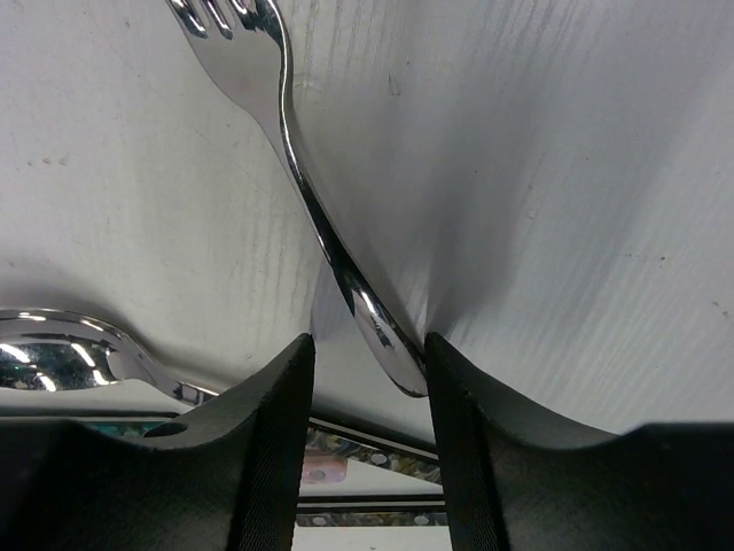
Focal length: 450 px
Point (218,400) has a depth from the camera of 93 mm.
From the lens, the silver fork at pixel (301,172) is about 121 mm away.
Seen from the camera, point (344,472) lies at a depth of 184 mm.
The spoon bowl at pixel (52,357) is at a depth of 140 mm.
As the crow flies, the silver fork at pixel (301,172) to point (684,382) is 142 mm.
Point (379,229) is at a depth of 129 mm.
